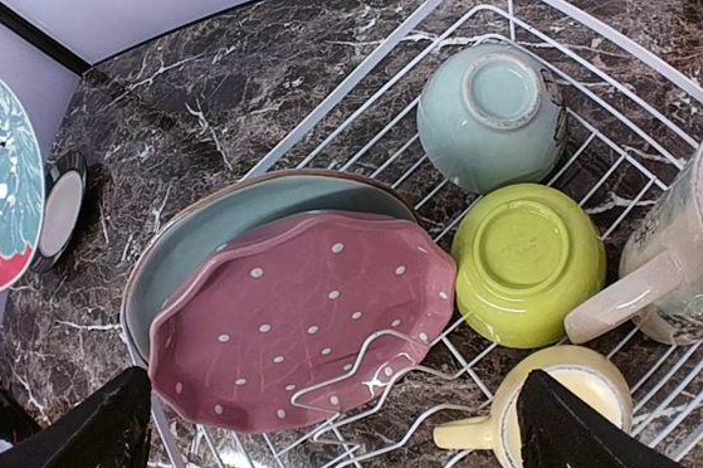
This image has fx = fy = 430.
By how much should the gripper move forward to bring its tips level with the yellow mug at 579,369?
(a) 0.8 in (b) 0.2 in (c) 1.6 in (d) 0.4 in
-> (c)
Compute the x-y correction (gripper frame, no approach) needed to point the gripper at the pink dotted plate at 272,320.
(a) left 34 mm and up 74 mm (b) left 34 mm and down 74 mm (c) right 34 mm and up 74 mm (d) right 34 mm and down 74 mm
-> (b)
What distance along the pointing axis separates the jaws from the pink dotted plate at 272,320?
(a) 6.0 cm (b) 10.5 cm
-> (b)
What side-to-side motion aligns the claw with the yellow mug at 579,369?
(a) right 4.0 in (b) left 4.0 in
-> (a)
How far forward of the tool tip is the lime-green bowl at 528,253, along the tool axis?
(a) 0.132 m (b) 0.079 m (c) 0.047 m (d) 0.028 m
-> (a)
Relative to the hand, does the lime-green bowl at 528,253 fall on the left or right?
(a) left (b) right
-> (b)
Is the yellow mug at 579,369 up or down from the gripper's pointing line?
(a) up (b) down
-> (b)
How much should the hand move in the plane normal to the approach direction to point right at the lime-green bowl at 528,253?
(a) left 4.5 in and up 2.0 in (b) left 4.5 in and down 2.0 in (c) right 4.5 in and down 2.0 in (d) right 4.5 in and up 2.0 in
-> (c)
